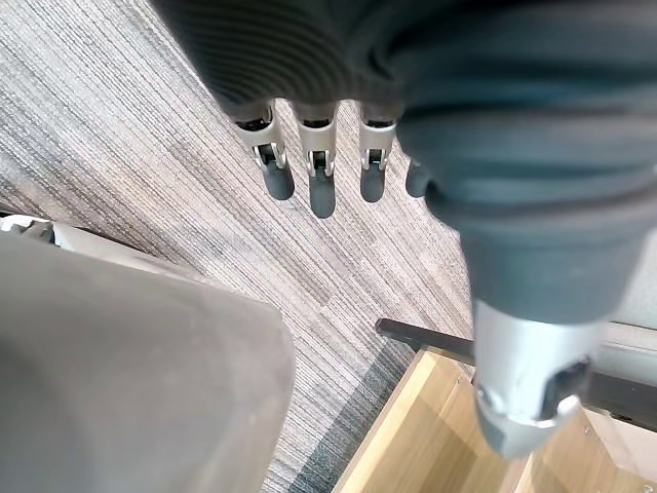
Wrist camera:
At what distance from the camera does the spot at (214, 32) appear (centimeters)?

around 6.0 cm

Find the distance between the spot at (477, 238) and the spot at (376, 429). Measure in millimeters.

around 426 mm

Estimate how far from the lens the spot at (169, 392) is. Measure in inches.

around 5.6 in

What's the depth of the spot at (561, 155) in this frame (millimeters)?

around 40 mm

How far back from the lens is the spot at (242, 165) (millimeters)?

around 411 mm

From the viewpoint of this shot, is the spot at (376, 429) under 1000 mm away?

yes

